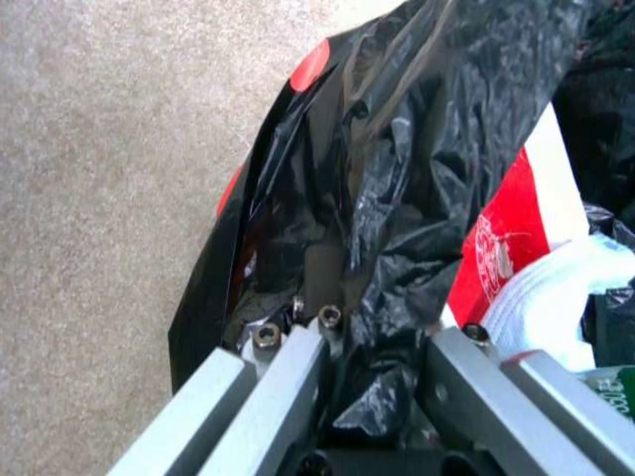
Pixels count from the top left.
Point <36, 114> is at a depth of 0.31 meters.
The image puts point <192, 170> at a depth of 0.36 meters.
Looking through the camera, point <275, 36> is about 0.45 meters away.
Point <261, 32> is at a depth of 0.44 meters.
